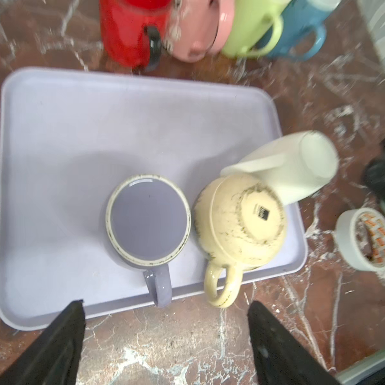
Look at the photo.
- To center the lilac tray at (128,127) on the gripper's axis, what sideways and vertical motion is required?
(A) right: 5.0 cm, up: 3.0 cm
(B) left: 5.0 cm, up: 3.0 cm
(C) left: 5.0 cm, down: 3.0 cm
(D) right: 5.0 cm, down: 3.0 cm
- (B) left: 5.0 cm, up: 3.0 cm
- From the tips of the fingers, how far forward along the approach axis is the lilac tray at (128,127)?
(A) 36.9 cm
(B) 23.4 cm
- (B) 23.4 cm
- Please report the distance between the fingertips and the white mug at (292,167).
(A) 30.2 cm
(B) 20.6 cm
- (B) 20.6 cm
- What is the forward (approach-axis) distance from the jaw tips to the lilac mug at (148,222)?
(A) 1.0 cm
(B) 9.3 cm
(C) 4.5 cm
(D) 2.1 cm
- (B) 9.3 cm
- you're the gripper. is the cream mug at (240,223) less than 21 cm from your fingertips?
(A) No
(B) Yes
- (B) Yes
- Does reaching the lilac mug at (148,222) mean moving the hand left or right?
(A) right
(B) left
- (B) left
